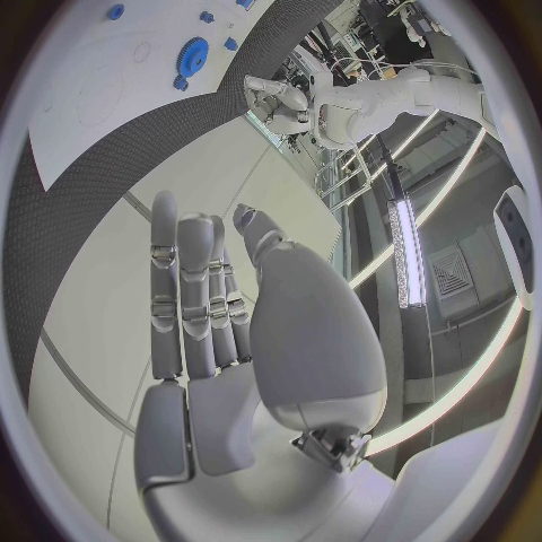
Q1. State how much farther from the camera pixel (x=385, y=308) is than pixel (x=213, y=157). Measure in meters.
A1. 0.62 metres

Q2. how far is pixel (x=364, y=299) from pixel (x=375, y=267) in real life
Measure in meters.
A2. 0.64 metres

Q3. Give me the difference in range between pixel (x=296, y=219) and pixel (x=138, y=289), the first being farther. Measure in meters.
A3. 0.48 metres

Q4. Estimate, in the real 3D scene, the distance from pixel (x=384, y=341) to pixel (x=385, y=308). Measure in meters.
A4. 0.35 metres

Q5. Quick one: how much further out is pixel (x=364, y=299) than pixel (x=384, y=341)? Measure in meters.
A5. 0.47 metres

